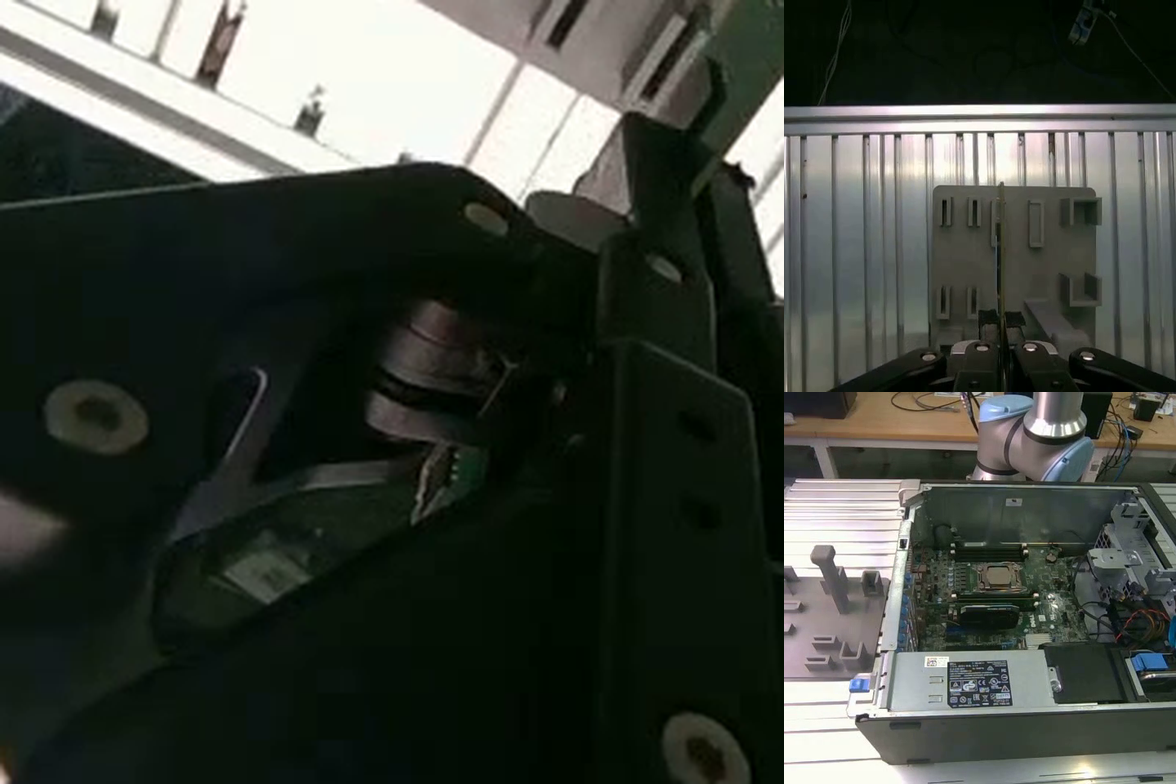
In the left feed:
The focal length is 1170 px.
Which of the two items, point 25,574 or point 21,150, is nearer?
point 25,574

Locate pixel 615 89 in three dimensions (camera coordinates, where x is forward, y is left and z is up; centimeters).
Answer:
(39.5, -7.8, 10.6)

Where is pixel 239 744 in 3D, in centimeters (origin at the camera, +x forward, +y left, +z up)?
(6.7, 0.8, -1.9)

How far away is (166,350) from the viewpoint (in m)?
0.086

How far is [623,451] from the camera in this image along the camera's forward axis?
3.41 inches

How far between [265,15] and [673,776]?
38.8 cm

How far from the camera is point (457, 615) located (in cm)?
7.8

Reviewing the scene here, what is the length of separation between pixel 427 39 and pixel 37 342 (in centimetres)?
34.9

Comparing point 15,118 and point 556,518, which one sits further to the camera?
point 15,118

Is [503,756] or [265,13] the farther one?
[265,13]

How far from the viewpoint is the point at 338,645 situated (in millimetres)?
74

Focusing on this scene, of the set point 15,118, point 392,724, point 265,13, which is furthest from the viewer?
point 15,118

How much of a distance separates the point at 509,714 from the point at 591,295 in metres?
0.059

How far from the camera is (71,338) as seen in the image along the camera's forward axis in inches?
3.30

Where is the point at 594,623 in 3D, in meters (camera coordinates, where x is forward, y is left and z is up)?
(0.074, -0.013, -0.014)

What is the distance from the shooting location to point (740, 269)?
0.452 ft

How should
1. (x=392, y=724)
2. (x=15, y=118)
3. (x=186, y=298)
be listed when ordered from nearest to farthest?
(x=392, y=724), (x=186, y=298), (x=15, y=118)

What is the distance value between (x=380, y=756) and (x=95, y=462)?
0.025 m

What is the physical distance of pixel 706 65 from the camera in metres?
0.158

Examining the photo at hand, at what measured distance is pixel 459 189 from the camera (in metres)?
0.119

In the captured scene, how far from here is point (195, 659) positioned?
71 millimetres

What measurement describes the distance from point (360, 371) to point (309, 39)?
329 millimetres
